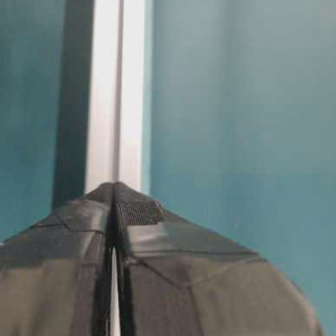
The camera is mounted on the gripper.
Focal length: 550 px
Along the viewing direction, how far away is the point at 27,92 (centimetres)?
Around 36.7 cm.
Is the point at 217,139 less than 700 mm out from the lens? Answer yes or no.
yes
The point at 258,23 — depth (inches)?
That's 15.9 in.
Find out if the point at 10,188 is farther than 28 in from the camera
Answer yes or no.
no
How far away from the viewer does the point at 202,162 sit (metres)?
0.370 m or so.
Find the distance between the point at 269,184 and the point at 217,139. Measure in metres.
Around 0.045 m, point to point.
